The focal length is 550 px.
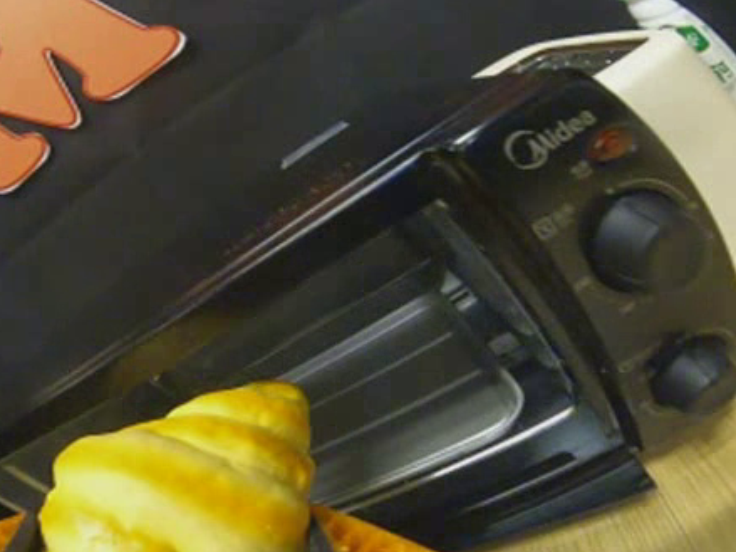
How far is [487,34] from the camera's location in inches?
25.02

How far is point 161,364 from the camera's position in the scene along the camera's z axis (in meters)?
0.172

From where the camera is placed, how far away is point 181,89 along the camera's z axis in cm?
60.3

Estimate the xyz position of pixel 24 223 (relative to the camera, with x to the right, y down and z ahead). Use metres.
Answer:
(-0.450, -0.091, 0.627)

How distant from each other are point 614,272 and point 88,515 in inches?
6.34

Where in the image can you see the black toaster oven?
[418, 322]

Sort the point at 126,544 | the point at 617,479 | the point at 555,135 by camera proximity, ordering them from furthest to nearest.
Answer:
the point at 617,479, the point at 555,135, the point at 126,544

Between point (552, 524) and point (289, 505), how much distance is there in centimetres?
15.4

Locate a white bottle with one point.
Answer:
(711,49)

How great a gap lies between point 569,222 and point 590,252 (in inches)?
0.49

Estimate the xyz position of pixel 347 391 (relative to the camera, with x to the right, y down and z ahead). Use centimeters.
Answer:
(-0.9, 7.2, 29.8)

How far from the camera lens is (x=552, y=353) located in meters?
0.186

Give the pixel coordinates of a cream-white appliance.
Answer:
(711, 130)

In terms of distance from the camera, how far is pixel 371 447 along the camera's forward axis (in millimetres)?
236

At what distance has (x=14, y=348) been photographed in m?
0.696

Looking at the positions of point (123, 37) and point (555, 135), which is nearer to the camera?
point (555, 135)

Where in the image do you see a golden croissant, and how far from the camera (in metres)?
(166,532), 0.101 metres

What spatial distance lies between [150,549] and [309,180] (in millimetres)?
607

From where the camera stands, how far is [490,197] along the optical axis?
15.3 centimetres

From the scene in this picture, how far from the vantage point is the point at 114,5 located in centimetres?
54.5

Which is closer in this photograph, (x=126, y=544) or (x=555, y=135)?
(x=126, y=544)
